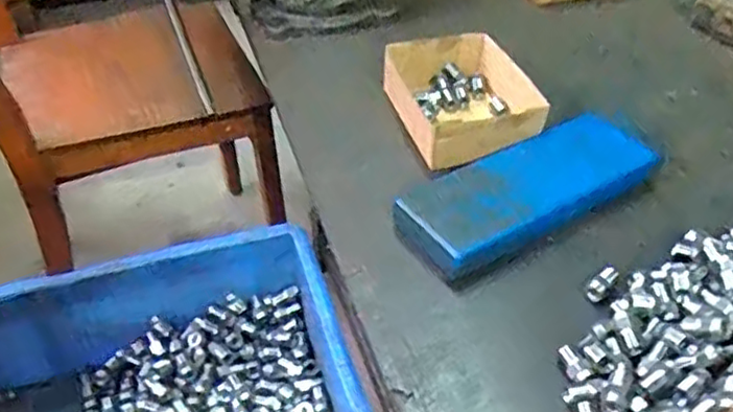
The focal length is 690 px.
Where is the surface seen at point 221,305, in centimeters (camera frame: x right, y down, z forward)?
(-15.3, 10.5, 73.2)

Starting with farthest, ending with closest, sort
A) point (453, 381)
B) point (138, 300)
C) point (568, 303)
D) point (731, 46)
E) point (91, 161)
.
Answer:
point (91, 161), point (731, 46), point (138, 300), point (568, 303), point (453, 381)

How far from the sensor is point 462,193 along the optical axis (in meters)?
0.60

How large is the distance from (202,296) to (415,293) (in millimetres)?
275

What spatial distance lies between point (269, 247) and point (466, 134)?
234mm

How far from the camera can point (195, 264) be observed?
2.299ft

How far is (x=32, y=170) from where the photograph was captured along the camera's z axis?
1.01m

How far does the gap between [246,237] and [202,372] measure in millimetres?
150

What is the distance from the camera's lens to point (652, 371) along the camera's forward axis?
1.534 feet

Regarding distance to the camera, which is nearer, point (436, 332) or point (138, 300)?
point (436, 332)

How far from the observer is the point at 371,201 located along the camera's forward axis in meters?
0.67

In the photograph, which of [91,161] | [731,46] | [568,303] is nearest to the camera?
[568,303]

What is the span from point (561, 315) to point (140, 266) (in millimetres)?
401

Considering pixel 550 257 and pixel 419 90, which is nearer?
pixel 550 257

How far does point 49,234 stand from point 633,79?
38.97 inches

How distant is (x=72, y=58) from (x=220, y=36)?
26.3 centimetres

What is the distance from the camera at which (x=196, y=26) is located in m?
1.02

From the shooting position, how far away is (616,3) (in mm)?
919

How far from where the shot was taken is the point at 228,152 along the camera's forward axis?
147.4 cm

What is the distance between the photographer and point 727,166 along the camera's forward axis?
0.68 metres

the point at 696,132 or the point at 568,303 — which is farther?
the point at 696,132

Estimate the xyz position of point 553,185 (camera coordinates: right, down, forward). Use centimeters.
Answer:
(16.4, -1.8, 60.4)

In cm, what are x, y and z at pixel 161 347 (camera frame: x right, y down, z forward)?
(-21.5, 14.8, 72.6)
